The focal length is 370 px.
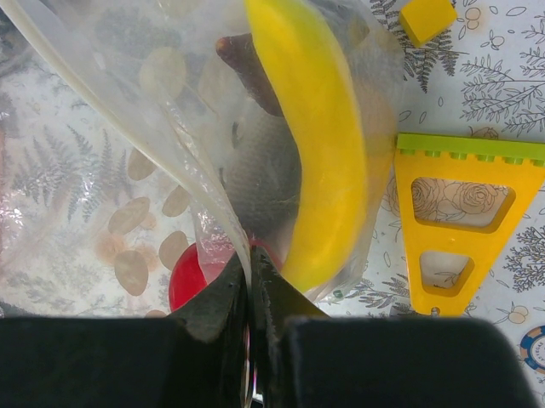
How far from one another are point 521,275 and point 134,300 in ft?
1.131

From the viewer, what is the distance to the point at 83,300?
39.3 centimetres

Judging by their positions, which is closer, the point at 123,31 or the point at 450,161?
the point at 450,161

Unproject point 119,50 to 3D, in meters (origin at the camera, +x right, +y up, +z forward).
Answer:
(-0.136, 0.136, 0.319)

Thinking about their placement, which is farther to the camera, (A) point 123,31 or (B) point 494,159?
(A) point 123,31

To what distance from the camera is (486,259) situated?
0.268m

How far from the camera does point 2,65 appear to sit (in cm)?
35.3

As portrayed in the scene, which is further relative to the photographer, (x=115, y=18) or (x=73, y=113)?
(x=73, y=113)

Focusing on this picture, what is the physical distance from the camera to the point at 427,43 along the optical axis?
0.260 metres

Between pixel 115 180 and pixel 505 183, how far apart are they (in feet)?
1.054

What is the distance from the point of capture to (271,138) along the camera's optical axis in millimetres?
249

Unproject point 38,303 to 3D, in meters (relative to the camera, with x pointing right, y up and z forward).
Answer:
(-0.274, -0.117, 0.412)

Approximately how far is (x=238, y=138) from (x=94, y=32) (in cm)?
18.3

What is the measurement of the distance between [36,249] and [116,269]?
0.106 meters

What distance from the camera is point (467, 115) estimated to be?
26.4 centimetres

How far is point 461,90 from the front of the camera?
0.262 m

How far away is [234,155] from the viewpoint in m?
0.255

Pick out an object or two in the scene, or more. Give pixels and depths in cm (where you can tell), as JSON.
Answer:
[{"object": "banana", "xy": [315, 153]}, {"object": "zip-top bag", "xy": [60, 171], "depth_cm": 36.3}, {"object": "grey fish", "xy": [263, 183], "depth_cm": 24.5}]
